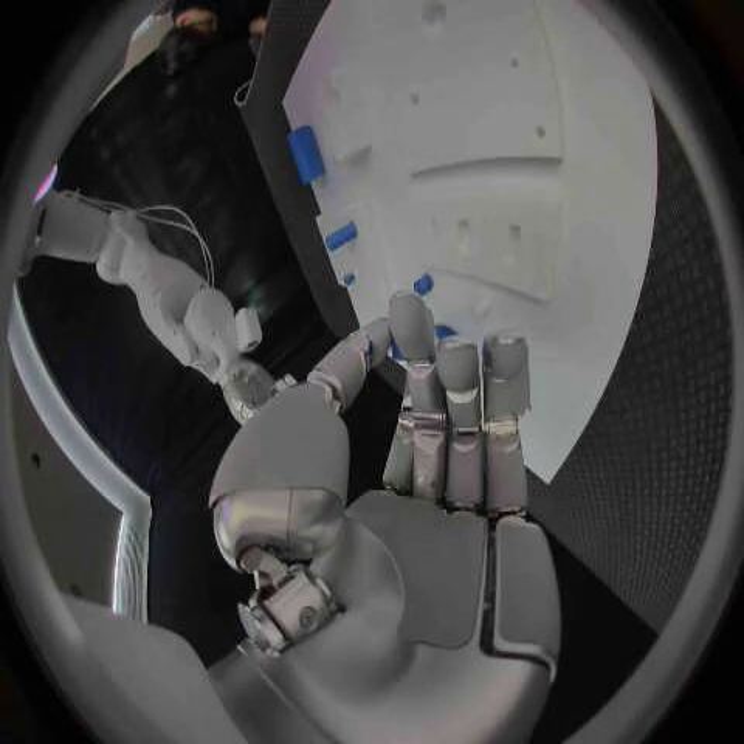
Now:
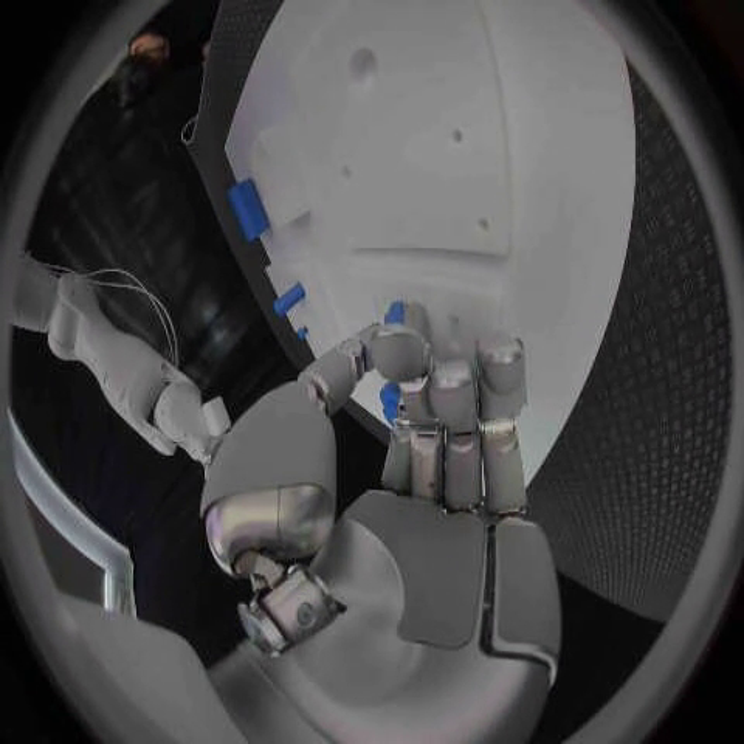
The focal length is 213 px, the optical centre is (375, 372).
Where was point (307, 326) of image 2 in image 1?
[354, 272]
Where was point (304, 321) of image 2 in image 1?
[352, 266]
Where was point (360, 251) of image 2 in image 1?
[420, 176]
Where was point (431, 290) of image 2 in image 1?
[491, 200]
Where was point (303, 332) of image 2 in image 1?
[348, 281]
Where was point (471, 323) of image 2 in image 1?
[530, 229]
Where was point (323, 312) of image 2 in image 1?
[373, 251]
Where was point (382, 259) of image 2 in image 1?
[442, 181]
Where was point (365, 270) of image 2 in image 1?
[423, 195]
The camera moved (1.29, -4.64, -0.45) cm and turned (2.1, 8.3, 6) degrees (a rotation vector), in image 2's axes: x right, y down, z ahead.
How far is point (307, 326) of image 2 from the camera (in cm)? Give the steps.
Match in image 1: (354, 272)
Lens distortion: too large to triangulate
Depth ≈ 29.8 cm
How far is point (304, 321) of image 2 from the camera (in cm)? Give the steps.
Match in image 1: (352, 266)
Lens distortion: too large to triangulate
Depth ≈ 29.8 cm
